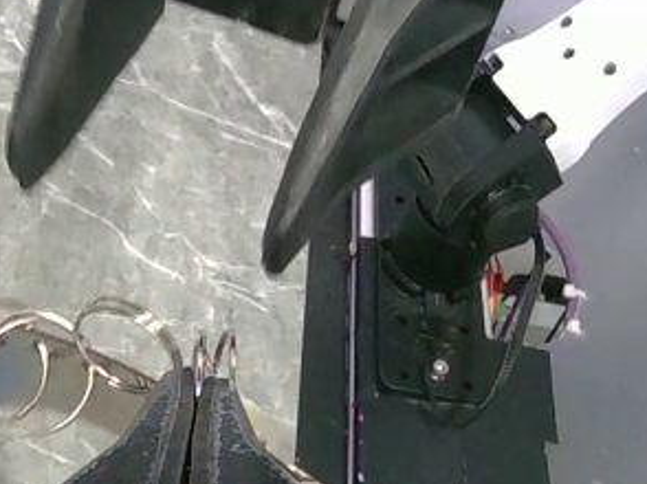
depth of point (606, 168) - 69.3 cm
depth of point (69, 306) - 50.2 cm
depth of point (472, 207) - 47.5 cm
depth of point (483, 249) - 50.1 cm
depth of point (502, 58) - 46.7 cm
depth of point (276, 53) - 68.9 cm
